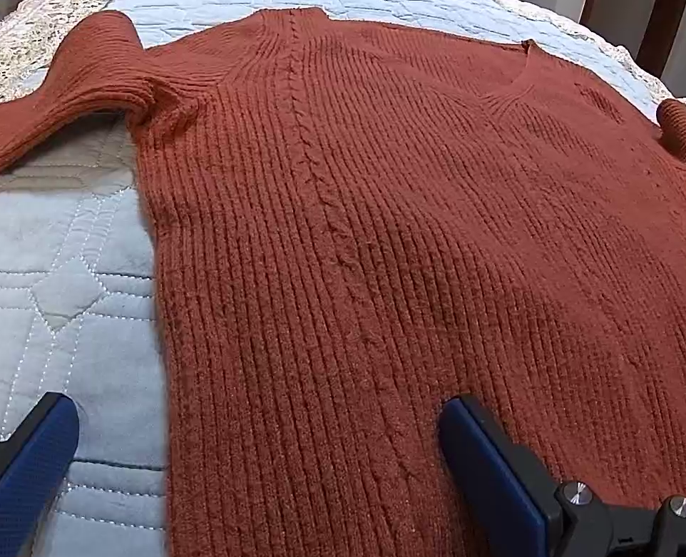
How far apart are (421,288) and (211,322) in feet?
0.21

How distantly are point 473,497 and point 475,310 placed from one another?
57 millimetres

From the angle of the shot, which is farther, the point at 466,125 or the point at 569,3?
the point at 569,3

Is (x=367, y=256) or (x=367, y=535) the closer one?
(x=367, y=535)

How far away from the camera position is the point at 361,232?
14.3cm

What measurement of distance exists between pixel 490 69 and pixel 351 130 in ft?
0.53

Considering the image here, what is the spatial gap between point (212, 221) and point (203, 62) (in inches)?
5.10

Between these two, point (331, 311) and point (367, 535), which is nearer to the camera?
point (367, 535)

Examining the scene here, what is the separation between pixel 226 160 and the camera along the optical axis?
15.9 cm

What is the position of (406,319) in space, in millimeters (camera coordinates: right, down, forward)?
(18, 12, 126)

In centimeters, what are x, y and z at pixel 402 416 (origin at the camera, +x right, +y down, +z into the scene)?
(1.6, 3.5, 10.8)

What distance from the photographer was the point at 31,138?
0.464 ft

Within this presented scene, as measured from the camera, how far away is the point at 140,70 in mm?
159

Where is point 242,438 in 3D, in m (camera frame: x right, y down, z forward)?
(-0.023, 0.038, 0.098)

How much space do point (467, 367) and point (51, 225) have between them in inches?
5.94

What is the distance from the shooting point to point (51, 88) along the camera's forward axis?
6.27 inches

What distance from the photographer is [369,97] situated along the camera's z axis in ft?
0.70

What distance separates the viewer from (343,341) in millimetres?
119

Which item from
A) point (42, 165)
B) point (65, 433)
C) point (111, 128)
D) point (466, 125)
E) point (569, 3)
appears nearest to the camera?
point (65, 433)

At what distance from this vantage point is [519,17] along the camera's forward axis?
43.7 cm

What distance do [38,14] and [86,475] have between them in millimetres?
461

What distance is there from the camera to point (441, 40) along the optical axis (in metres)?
0.30

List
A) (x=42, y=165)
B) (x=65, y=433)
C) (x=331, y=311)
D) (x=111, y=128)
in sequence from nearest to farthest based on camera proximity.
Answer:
(x=65, y=433), (x=331, y=311), (x=42, y=165), (x=111, y=128)
